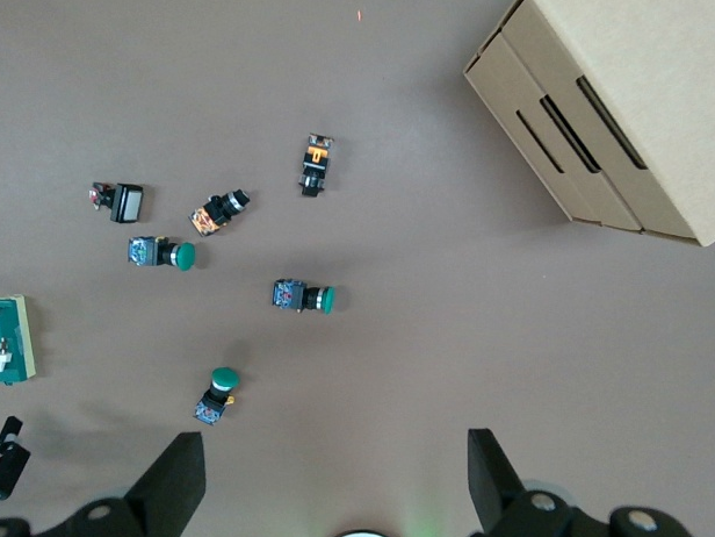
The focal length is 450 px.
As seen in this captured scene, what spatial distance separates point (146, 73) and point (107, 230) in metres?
0.21

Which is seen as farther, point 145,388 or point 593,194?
point 145,388

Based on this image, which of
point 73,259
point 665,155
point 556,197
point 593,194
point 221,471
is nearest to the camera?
point 665,155

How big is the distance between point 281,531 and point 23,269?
54.6cm

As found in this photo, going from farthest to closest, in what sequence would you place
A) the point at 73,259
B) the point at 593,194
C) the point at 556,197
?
the point at 73,259, the point at 556,197, the point at 593,194

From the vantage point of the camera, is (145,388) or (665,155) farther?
(145,388)

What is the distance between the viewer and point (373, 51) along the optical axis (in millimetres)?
563

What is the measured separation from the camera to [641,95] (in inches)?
12.82

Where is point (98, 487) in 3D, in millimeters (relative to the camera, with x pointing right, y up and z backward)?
(-406, -343, -700)

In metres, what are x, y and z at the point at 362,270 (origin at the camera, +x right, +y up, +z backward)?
(0.007, -0.002, -0.617)

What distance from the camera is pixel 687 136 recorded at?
33.0cm

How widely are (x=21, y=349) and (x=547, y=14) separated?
75.2cm

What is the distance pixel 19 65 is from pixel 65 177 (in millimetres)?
146

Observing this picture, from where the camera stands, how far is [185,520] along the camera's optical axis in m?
0.13

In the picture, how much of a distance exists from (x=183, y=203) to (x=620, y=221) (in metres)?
0.53

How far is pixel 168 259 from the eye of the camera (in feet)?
1.96

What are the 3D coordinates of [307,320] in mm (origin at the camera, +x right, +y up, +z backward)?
(-71, -73, -634)

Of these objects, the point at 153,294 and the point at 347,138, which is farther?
the point at 153,294

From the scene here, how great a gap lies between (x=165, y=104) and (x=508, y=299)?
0.53 meters

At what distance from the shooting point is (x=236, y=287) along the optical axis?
629mm

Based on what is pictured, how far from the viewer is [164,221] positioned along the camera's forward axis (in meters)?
0.61

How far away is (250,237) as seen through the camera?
615 mm

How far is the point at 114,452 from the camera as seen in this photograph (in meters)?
0.69
